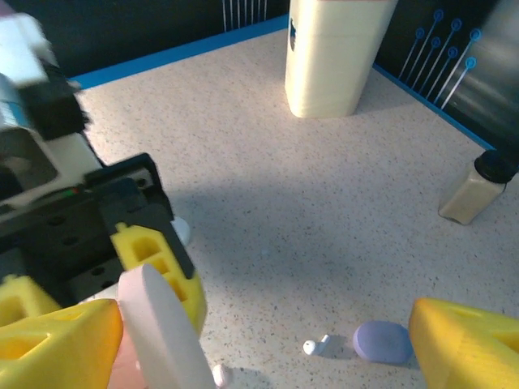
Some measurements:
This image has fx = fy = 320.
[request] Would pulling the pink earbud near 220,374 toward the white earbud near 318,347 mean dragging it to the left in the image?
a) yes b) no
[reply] b) no
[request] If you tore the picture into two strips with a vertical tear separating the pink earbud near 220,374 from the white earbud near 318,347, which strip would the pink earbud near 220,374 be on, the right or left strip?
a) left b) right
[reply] a) left
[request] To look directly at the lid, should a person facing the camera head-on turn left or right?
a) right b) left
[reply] a) right
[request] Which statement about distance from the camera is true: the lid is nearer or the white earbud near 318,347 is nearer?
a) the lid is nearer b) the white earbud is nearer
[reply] a) the lid is nearer
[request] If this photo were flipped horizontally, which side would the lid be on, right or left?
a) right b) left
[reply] a) right
